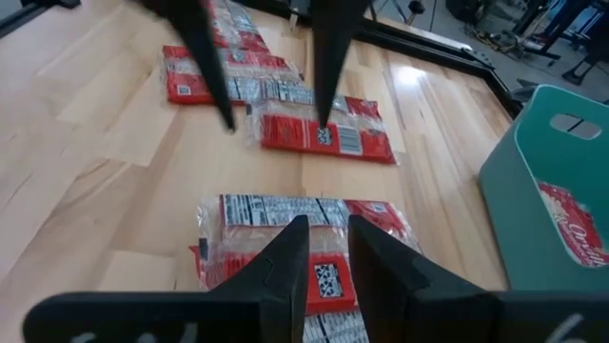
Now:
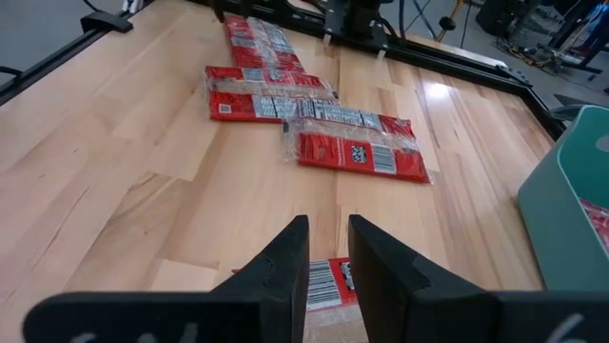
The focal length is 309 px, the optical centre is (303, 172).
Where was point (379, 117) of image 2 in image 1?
[345, 99]
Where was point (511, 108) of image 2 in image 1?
[475, 90]
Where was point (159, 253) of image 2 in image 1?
[111, 244]
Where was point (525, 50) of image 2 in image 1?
[491, 35]
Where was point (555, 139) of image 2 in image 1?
[513, 119]
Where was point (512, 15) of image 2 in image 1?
[479, 2]
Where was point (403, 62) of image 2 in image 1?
[372, 44]
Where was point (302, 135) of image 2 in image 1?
[265, 117]
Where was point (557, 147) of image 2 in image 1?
[514, 126]
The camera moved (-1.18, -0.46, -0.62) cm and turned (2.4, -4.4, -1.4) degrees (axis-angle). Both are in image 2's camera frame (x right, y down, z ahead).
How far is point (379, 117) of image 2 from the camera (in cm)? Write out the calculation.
Match in image 1: (345, 99)
Lens distortion: small
With the camera's turn undone = (345, 99) rotated by (-2.4, 4.4, 1.4) degrees = (371, 113)
Disparity in x = 371 - 379 = -8 px, too small to triangulate
Depth by eye ~ 40.1 cm
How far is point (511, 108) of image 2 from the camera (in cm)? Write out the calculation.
Match in image 1: (475, 90)
Lens distortion: small
With the camera's turn undone = (475, 90) rotated by (-2.4, 4.4, 1.4) degrees = (507, 105)
Disparity in x = 507 - 511 = -4 px, too small to triangulate
Depth by eye ~ 57.5 cm
